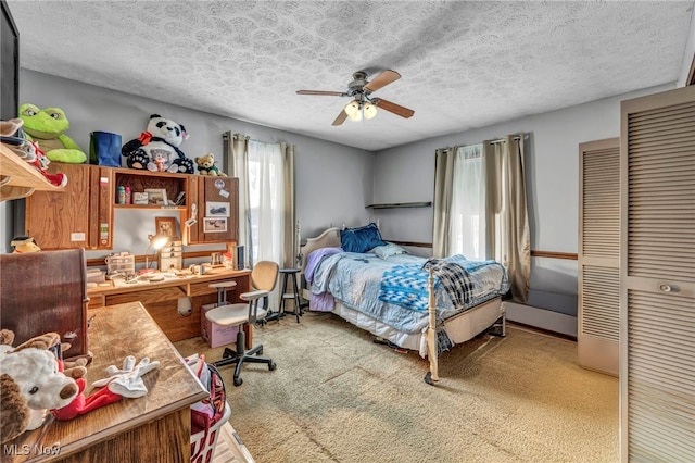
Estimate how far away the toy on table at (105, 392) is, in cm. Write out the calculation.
Endpoints: (51, 413), (159, 363)
True size ≈ 34.1 cm
Size in pixels = sqrt((159 - 51)^2 + (413 - 363)^2) = 119 px
Focal length ≈ 290 px
Depth = focal length * true size / size in pixels = 290 * 34.1 / 119 = 83.1 cm
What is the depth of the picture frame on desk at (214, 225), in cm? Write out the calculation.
Endpoints: (203, 225), (227, 225)
True size ≈ 26.7 cm
Size in pixels = 227 - 203 = 24 px
Depth = focal length * true size / size in pixels = 290 * 26.7 / 24 = 322.6 cm
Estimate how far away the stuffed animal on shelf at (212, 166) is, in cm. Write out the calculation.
Endpoints: (195, 158), (226, 176)
True size ≈ 39.5 cm
Size in pixels = sqrt((226 - 195)^2 + (176 - 158)^2) = 36 px
Depth = focal length * true size / size in pixels = 290 * 39.5 / 36 = 318.2 cm
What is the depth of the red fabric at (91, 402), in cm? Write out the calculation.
Endpoints: (56, 418), (119, 394)
True size ≈ 18.4 cm
Size in pixels = sqrt((119 - 56)^2 + (418 - 394)^2) = 67 px
Depth = focal length * true size / size in pixels = 290 * 18.4 / 67 = 79.6 cm
